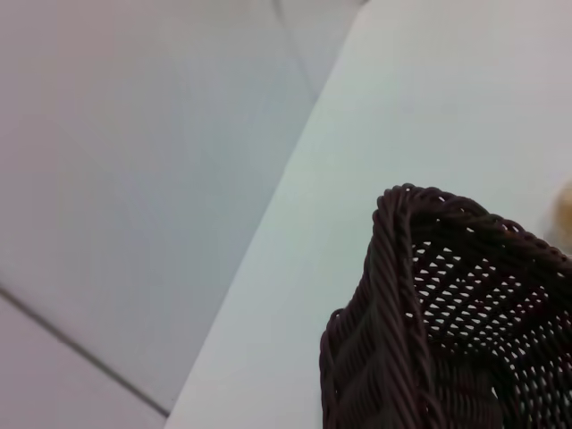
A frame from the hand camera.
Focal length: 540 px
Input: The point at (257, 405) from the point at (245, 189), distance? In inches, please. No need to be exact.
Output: Around 9 in.
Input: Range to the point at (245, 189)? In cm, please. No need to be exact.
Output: 57 cm, roughly.
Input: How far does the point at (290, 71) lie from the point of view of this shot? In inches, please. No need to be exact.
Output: Looks like 25 in.
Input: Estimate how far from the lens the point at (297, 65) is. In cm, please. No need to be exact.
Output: Maybe 66 cm.
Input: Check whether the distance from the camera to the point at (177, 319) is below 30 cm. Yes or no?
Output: No
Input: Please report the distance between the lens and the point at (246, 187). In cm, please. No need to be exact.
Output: 57 cm.
